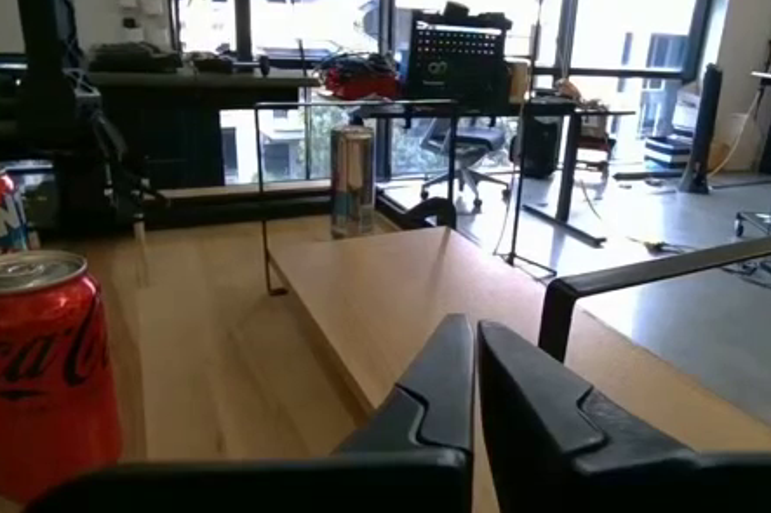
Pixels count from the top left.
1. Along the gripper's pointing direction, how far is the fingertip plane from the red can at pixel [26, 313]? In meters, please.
Close to 0.140 m.
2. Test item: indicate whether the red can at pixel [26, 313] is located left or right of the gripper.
From what I can see, left.
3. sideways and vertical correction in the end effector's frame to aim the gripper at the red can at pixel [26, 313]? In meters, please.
You'd move 0.203 m to the left and 0.068 m down.
